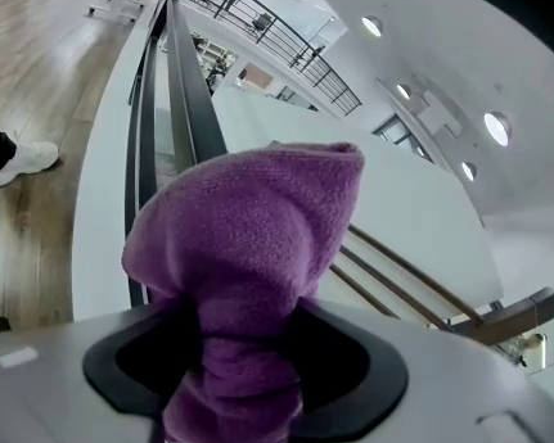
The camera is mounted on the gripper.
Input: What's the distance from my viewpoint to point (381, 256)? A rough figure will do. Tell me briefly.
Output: The distance between the lens and point (381, 256) is 52 inches.
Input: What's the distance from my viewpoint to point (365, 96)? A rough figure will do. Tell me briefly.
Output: The distance between the lens and point (365, 96) is 258 inches.
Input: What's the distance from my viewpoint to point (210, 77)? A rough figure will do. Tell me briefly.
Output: The distance between the lens and point (210, 77) is 176 inches.
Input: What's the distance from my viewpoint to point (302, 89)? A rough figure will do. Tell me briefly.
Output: The distance between the lens and point (302, 89) is 206 inches.
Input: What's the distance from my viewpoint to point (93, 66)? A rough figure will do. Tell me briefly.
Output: The distance between the lens and point (93, 66) is 23 inches.
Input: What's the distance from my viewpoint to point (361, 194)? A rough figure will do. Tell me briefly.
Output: The distance between the lens and point (361, 194) is 57 inches.
